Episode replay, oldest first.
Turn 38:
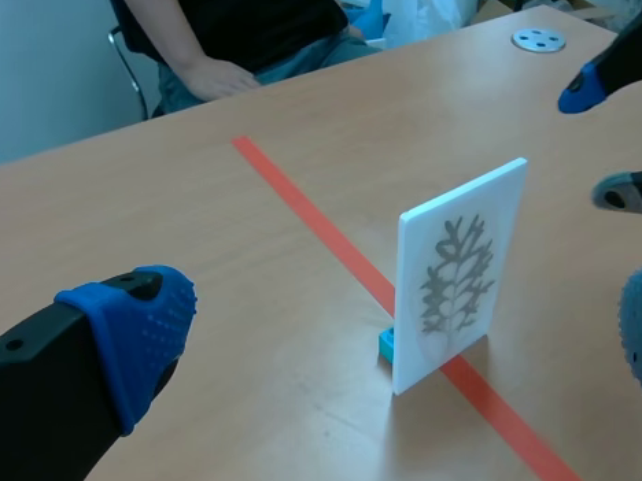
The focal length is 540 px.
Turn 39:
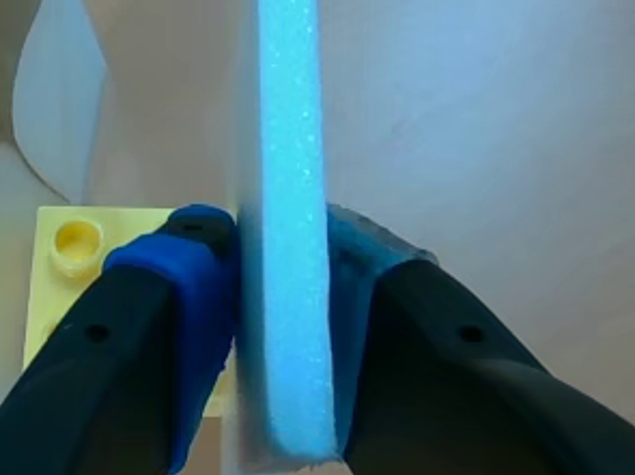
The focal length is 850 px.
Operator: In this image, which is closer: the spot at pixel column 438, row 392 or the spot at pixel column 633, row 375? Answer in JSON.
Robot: {"result": "spot at pixel column 438, row 392"}
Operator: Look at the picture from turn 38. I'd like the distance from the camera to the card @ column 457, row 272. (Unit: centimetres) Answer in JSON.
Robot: {"result_cm": 31}
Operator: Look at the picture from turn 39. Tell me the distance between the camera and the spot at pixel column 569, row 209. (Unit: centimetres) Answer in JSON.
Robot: {"result_cm": 19}
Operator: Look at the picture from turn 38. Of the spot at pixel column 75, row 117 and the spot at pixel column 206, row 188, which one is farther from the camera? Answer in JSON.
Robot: {"result": "spot at pixel column 75, row 117"}
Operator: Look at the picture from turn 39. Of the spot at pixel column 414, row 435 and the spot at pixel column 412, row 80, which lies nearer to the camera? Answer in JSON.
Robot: {"result": "spot at pixel column 414, row 435"}
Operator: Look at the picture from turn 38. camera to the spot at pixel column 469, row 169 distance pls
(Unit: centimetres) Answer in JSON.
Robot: {"result_cm": 55}
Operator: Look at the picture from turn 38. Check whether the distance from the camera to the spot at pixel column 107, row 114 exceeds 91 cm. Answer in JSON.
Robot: {"result": true}
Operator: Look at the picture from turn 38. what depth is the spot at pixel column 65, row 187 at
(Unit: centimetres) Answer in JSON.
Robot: {"result_cm": 57}
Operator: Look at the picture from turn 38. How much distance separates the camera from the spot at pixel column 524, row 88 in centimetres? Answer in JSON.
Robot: {"result_cm": 68}
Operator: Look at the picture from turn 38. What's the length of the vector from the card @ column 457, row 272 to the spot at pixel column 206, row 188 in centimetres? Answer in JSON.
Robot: {"result_cm": 32}
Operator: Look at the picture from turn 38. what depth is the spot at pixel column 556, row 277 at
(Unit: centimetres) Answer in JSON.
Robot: {"result_cm": 43}
